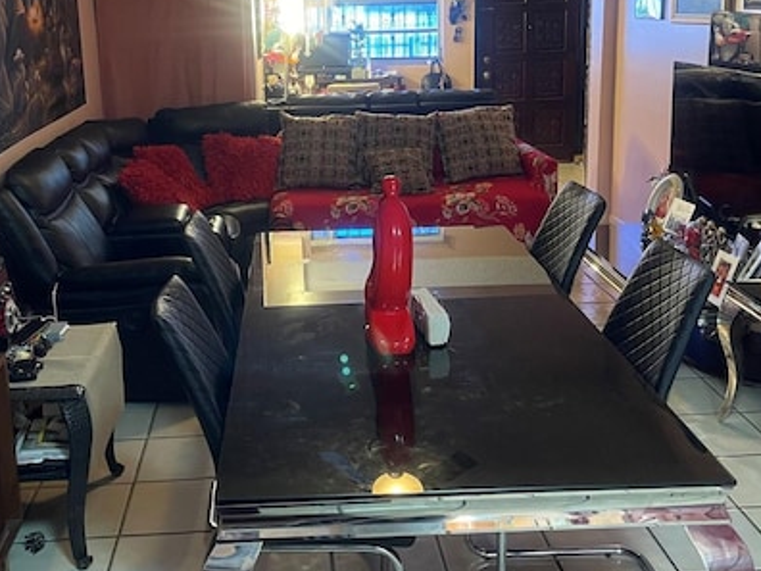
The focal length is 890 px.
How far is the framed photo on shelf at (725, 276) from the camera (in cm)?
337.3
